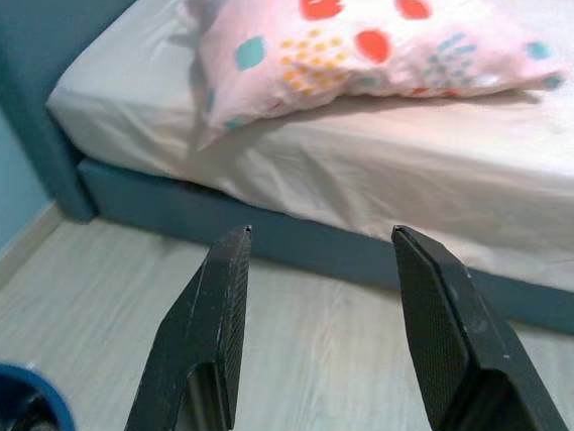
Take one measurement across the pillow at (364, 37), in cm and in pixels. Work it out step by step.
Physical size ≈ 52.7 cm
Endpoints: (201, 65), (503, 14)
Size in the image = √((503 − 201)² + (65 − 14)²) = 306 px
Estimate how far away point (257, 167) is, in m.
0.74
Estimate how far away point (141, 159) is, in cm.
82.6
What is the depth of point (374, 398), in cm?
78.9
